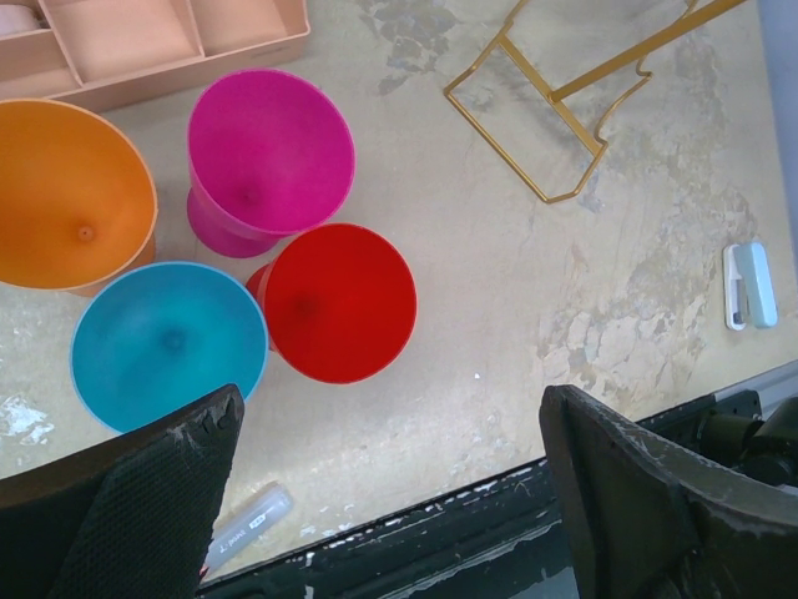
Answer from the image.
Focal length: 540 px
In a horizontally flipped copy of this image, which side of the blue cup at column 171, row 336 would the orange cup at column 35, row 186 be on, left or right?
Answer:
right
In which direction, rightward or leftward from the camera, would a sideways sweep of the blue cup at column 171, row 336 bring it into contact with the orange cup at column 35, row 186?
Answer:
leftward
